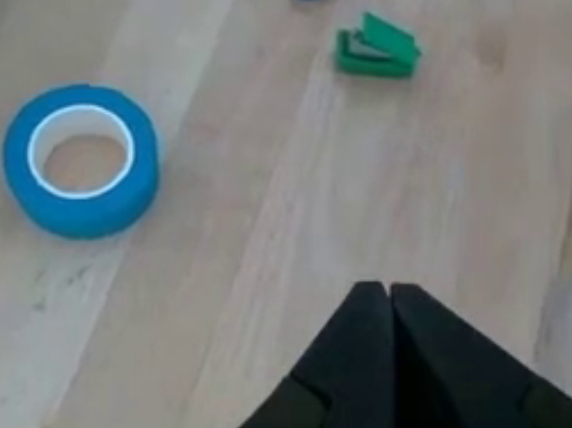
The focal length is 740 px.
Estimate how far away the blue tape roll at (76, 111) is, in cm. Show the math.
Physical span ≈ 6.1 cm
Edge pixels: (3, 161), (156, 161)
Span in the image = 156 - 3 = 153 px
Depth = focal length * physical span / span in the image = 740 * 6.1 / 153 = 29.5 cm
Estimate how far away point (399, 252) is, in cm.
33.4
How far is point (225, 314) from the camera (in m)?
0.31
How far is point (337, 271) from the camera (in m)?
0.33
